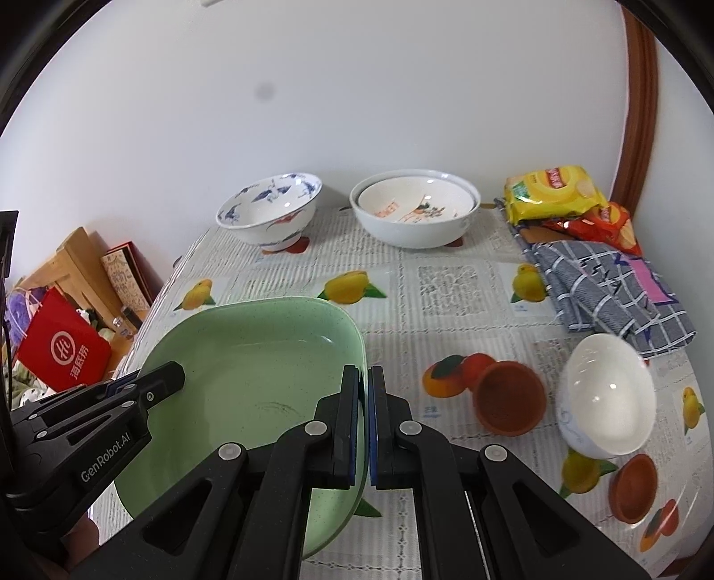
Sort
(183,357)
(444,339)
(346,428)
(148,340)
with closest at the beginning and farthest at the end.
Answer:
1. (346,428)
2. (183,357)
3. (444,339)
4. (148,340)

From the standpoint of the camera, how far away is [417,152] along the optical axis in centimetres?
43.6

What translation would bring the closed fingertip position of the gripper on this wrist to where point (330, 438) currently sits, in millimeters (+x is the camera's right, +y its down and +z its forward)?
(-11, 3, -55)

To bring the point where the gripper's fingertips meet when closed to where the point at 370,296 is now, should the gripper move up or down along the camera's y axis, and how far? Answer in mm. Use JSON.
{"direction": "up", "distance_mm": 46}

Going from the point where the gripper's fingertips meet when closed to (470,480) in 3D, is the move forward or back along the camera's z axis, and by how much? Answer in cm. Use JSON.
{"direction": "back", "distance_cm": 6.8}

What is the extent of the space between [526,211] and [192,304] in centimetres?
54.6

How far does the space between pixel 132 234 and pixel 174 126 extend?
0.352 m

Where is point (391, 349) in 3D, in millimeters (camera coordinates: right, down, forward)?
(30, 47, 285)

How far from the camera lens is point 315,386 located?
146mm

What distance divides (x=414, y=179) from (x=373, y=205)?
9.5 cm

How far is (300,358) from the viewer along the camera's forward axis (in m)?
0.159

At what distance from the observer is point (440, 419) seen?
0.229 meters

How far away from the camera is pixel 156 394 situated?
11.9 centimetres

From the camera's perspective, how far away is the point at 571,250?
0.980 feet

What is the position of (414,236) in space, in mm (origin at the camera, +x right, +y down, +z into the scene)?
(66, -87, 341)

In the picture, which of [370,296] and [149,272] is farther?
[149,272]

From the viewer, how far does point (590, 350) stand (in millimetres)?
195

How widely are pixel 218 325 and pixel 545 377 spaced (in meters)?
0.304

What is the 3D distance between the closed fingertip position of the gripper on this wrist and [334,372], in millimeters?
26

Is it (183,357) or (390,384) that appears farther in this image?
(390,384)

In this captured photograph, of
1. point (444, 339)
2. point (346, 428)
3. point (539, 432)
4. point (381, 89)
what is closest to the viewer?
point (346, 428)

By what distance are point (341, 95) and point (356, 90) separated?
0.027 m

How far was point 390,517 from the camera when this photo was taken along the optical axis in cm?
17.4

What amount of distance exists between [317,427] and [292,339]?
9.7cm

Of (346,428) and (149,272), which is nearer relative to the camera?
(346,428)

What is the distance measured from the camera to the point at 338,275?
366mm

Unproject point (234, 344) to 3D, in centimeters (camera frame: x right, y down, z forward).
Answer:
(-8.7, 2.7, 17.1)
